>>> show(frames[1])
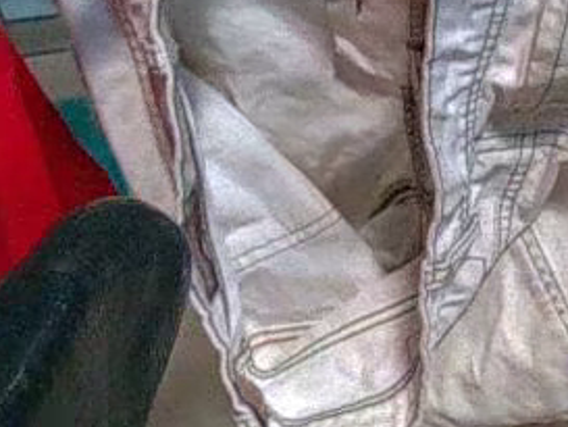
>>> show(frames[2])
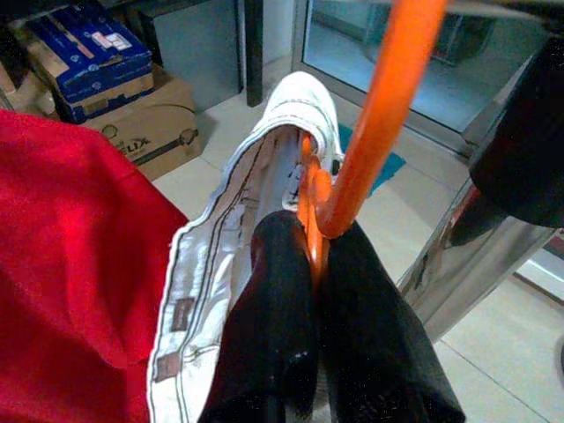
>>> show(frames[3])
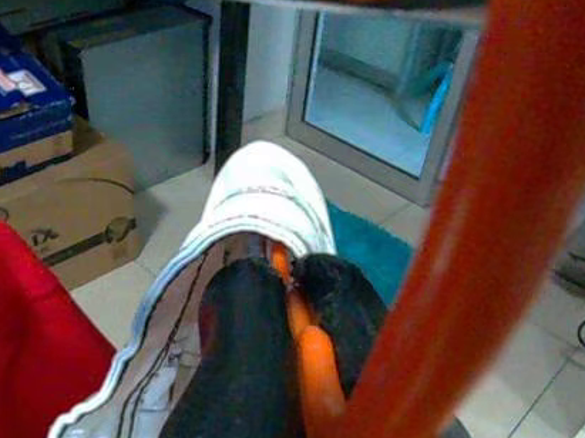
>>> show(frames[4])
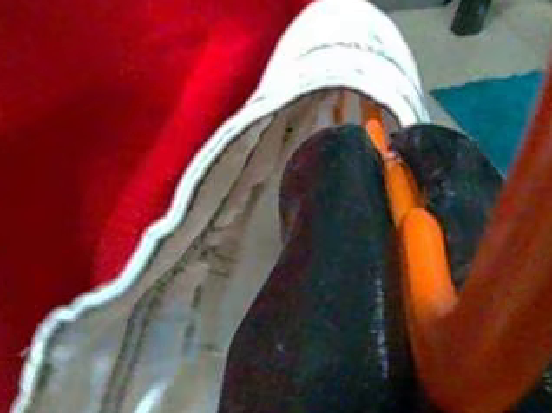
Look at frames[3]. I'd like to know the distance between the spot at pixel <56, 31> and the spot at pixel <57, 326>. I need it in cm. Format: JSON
{"estimate_cm": 106.4}
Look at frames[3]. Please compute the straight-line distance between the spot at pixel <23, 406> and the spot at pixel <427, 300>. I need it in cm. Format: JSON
{"estimate_cm": 25.4}
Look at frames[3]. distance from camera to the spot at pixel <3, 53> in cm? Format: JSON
{"estimate_cm": 96.6}
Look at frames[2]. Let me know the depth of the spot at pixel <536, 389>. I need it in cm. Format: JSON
{"estimate_cm": 82.8}
